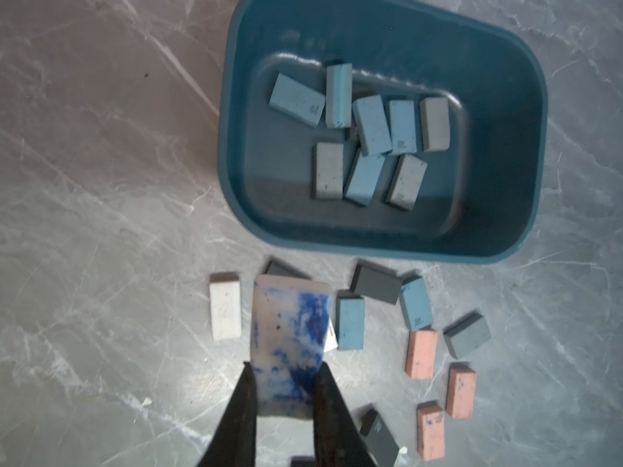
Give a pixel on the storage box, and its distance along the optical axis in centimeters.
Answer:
(527, 161), 22.8 centimeters

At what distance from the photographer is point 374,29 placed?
7.85 inches

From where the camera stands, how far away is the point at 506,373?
31.1 centimetres

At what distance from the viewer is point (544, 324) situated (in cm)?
32.3

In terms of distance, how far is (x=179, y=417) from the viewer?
21.1 cm

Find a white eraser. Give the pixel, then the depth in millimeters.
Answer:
[287,323], 84 millimeters

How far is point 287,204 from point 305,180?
0.03m

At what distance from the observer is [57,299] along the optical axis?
7.13 inches

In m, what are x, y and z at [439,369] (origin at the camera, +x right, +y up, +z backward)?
(0.129, -0.131, -0.285)

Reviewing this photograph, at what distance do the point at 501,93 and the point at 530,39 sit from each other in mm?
124

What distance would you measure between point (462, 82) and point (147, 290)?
1.059 ft

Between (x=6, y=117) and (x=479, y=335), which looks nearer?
(x=6, y=117)

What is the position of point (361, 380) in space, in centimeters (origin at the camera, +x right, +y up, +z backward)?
(4.6, -13.2, -26.0)

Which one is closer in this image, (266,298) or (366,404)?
(266,298)

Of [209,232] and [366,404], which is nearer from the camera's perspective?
[209,232]

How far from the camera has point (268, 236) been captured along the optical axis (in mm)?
160

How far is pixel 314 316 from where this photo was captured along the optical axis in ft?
0.28

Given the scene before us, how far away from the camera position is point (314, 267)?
0.788 ft

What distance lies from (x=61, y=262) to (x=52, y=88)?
0.12 m
